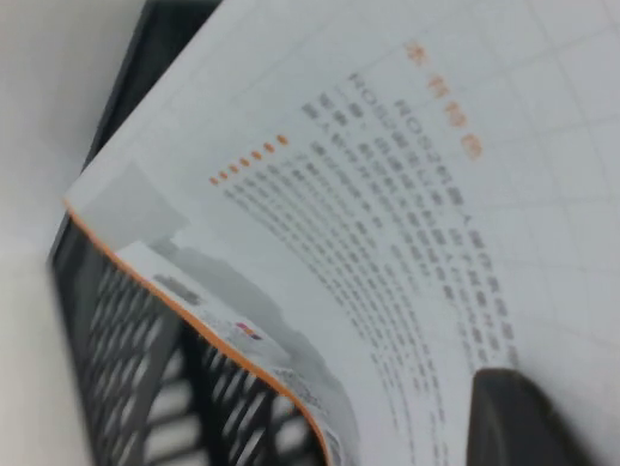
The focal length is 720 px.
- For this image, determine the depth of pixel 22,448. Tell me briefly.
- Pixel 22,448 lies at roughly 472 mm from the camera.
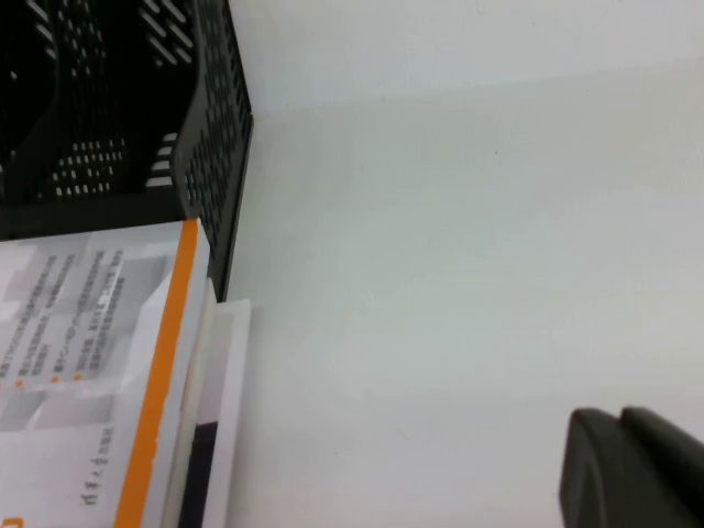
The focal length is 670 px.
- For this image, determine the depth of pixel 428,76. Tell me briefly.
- Pixel 428,76 lies at roughly 567 mm from the camera.
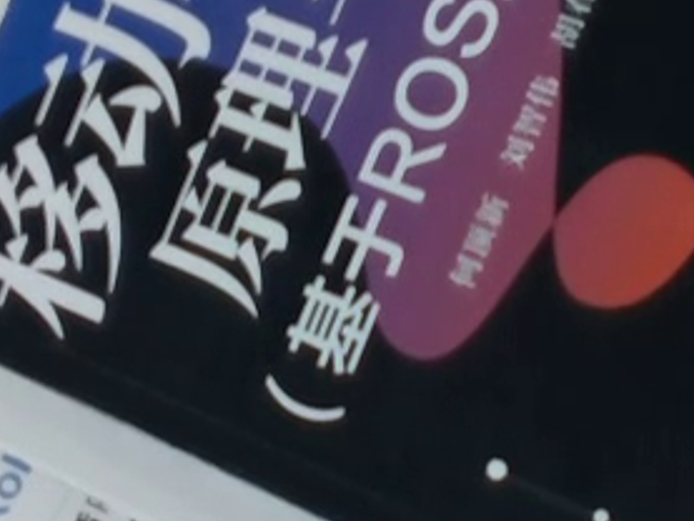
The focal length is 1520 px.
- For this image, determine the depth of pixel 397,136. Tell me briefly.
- Pixel 397,136 lies at roughly 248 mm from the camera.
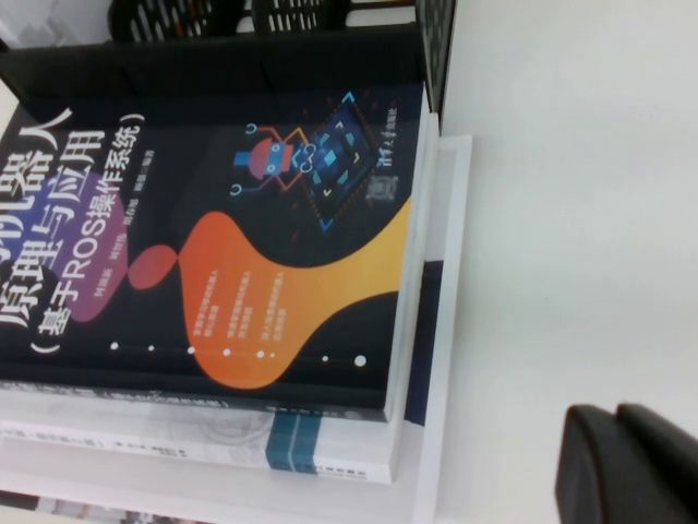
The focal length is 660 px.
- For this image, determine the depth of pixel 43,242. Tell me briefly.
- Pixel 43,242 lies at roughly 338 mm from the camera.
